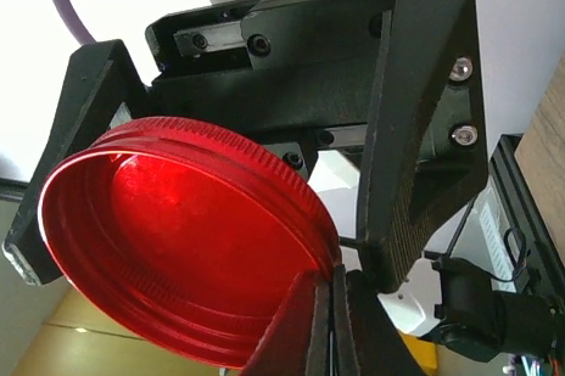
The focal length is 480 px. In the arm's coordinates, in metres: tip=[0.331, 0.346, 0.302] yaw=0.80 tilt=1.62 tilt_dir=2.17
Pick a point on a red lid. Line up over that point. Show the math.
Red lid: at (180, 226)
Going straight down, the gripper lands: right of the image
Offset right in the image ≈ -0.003 m
Offset up in the image ≈ 0.021 m
Image right, in the arm's axes = (cos(yaw), sin(yaw)) = (cos(0.80), sin(0.80)) = (0.697, 0.717)
Image up, in the arm's axes = (-sin(yaw), cos(yaw)) = (-0.717, 0.697)
Move = offset right × image right + offset up × image up = -0.003 × (0.697, 0.717) + 0.021 × (-0.717, 0.697) = (-0.017, 0.012) m
New position = tip + move = (0.331, 0.346) + (-0.017, 0.012) = (0.314, 0.358) m
Length of the move = √((-0.017)² + 0.012²) = 0.021 m
Already lined up (within 0.02 m)? 0.021 ≥ 0.02, so no
